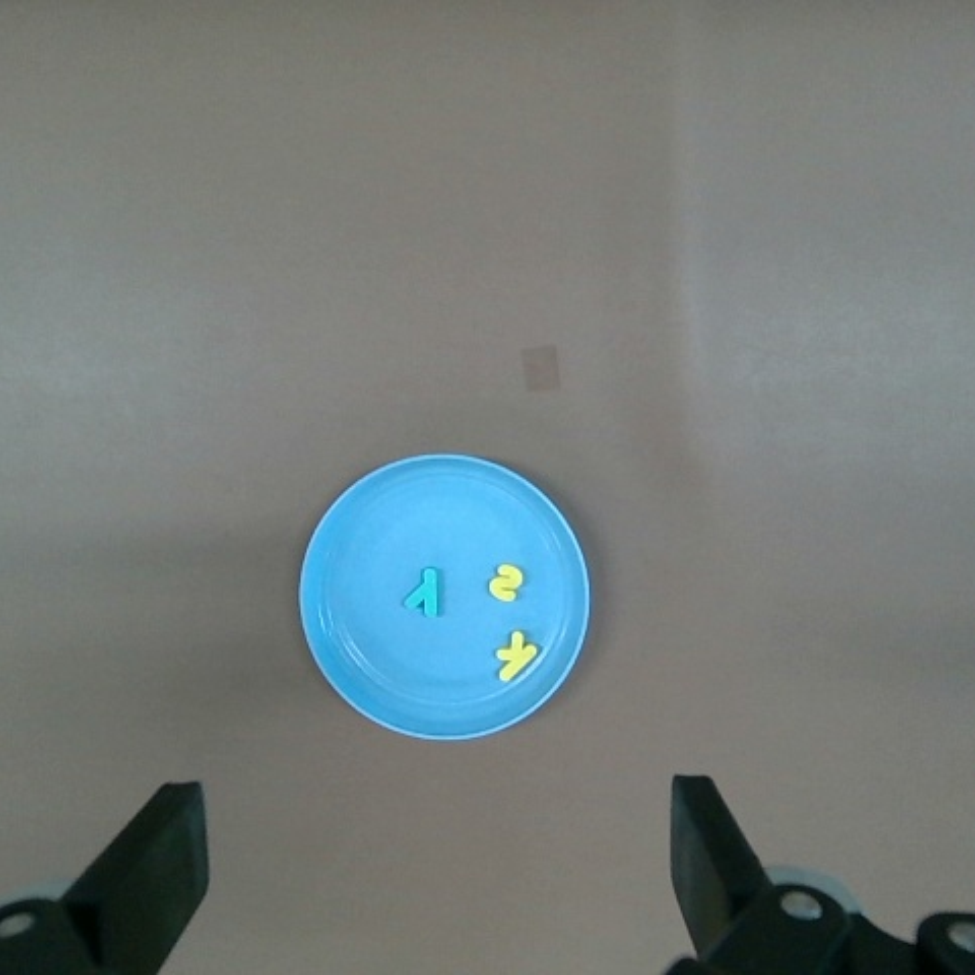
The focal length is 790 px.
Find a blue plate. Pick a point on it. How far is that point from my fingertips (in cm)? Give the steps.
Where the fingertips would meet: at (442, 794), depth: about 16.4 cm
Blue plate: at (441, 577), depth: about 55.4 cm
Ahead = object depth - fingertip depth = 55.4 - 16.4 = 39.0 cm
Right of the fingertips: about -2.5 cm
Down from the fingertips: about -0.5 cm
Total distance = sqrt(ahead^2 + right^2 + down^2) = sqrt(39.0^2 + (-2.5)^2 + (-0.5)^2) = 39.1 cm
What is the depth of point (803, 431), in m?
0.54
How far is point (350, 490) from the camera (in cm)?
53.3
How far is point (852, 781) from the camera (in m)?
0.56
